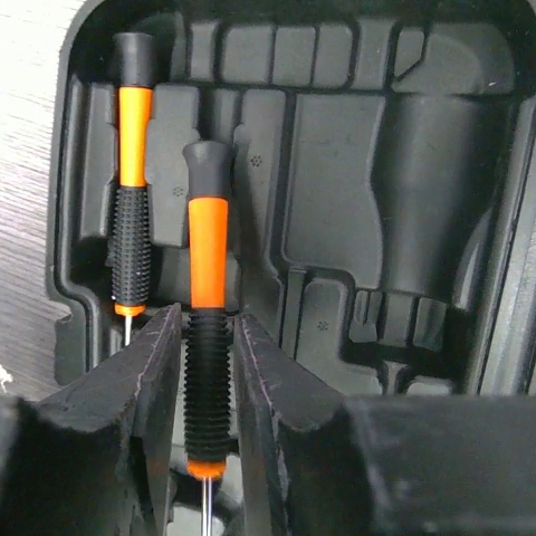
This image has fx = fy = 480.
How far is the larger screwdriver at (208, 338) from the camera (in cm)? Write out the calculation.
Real size ≈ 1.2 cm
Edge pixels: (186, 338), (228, 338)
Size in pixels = 228 - 186 = 42 px
Distance = focal length * real size / size in pixels = 480 * 1.2 / 42 = 13.7 cm
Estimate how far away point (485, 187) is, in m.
0.134
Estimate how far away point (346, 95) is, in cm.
14.8
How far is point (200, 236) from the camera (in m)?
0.141
